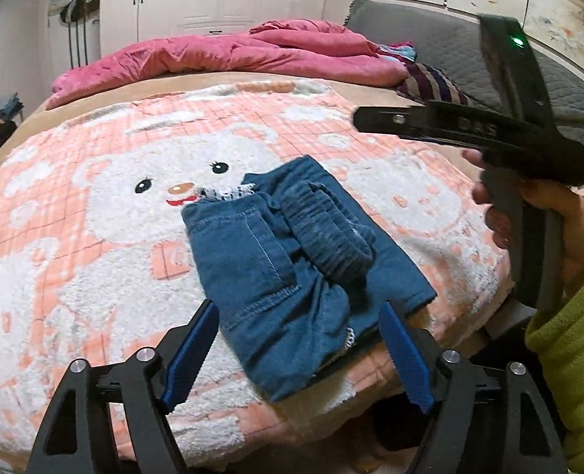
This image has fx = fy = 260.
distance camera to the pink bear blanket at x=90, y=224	24.6 centimeters.
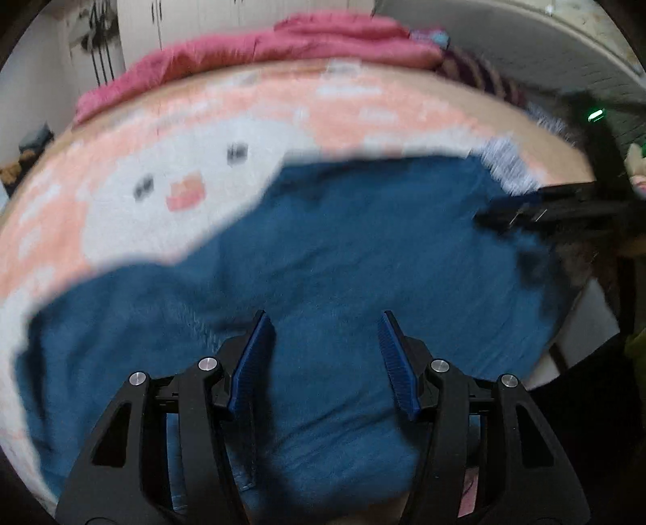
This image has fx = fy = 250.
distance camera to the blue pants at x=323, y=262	14.2 centimeters.
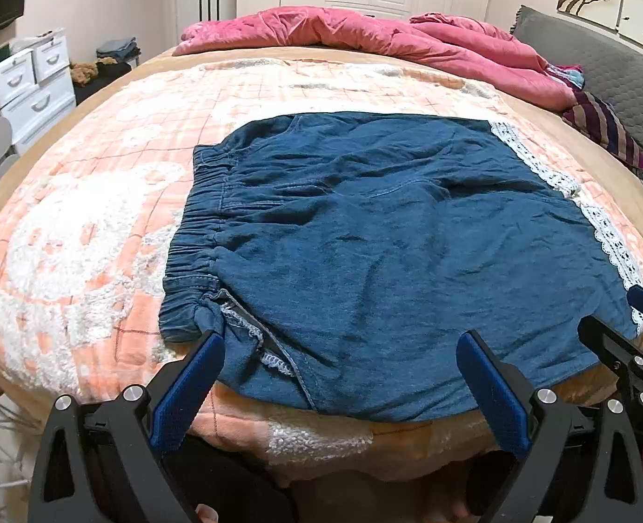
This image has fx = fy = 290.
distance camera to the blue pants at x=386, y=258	18.9 centimeters.
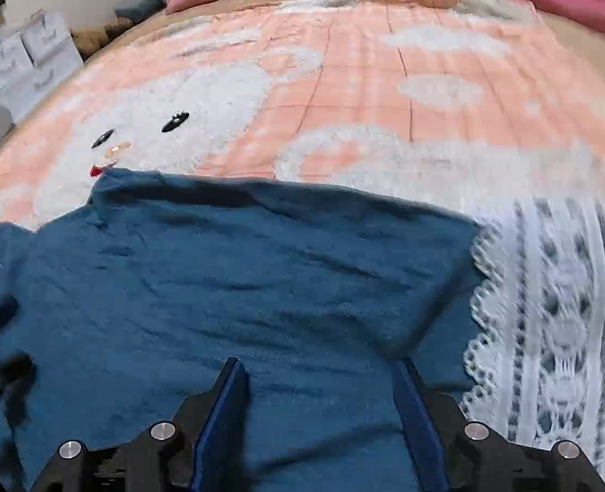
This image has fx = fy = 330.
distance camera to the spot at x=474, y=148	17.7 centimeters.
